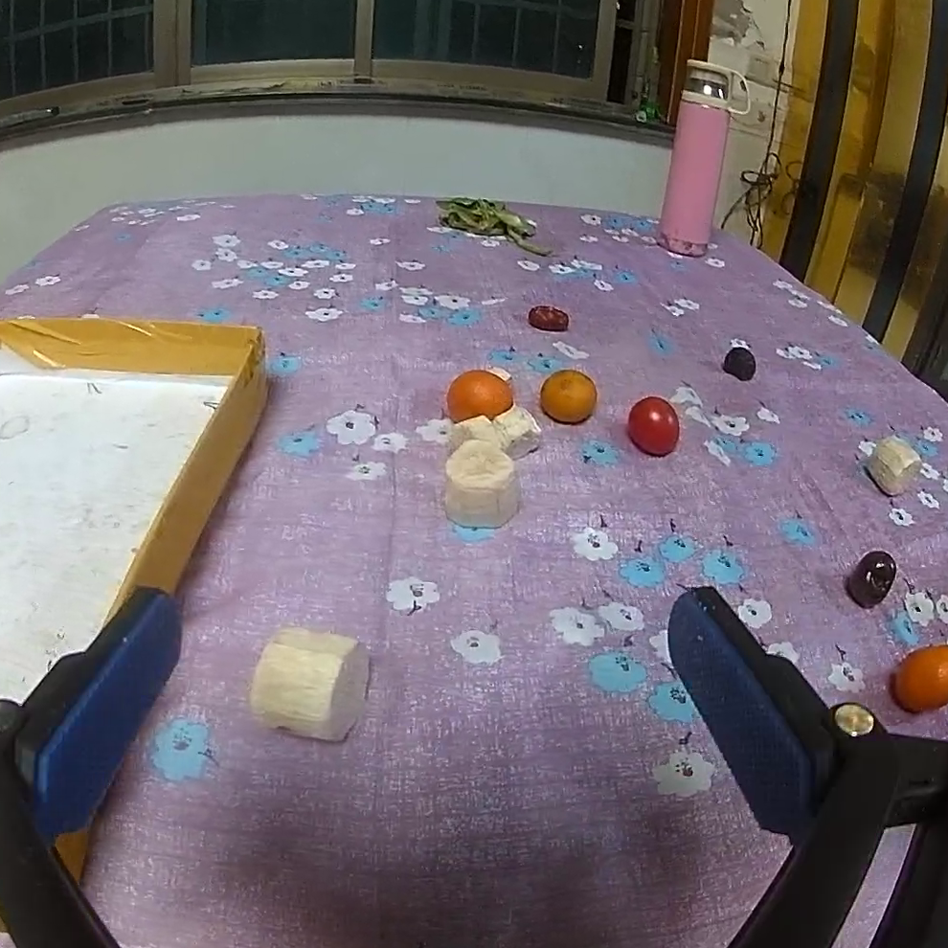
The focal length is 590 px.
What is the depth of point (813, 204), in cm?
119.2
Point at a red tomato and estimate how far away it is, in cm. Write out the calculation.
Location: (652, 419)
Edges: (653, 396), (653, 455)
Apparent size = 455 − 396 = 59 px
True size ≈ 3.2 cm
Depth = focal length × true size ÷ apparent size = 590 × 3.2 ÷ 59 = 32.0 cm
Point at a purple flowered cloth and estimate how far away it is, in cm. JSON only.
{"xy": [530, 822], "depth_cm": 14.8}
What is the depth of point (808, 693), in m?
0.07
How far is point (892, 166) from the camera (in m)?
0.96
